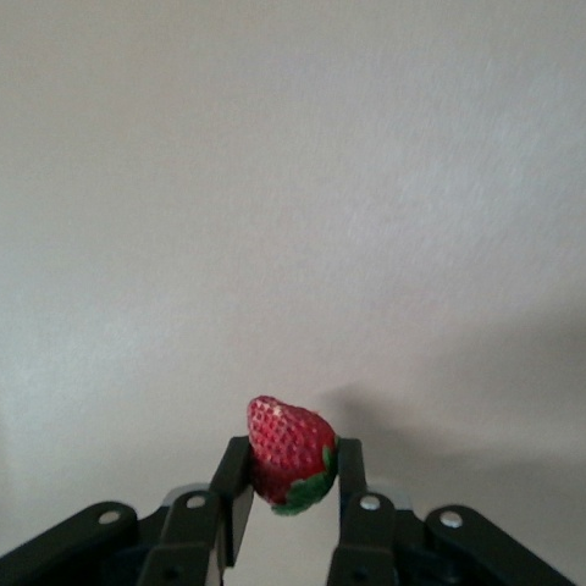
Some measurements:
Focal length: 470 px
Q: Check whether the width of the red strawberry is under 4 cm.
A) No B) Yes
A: B)
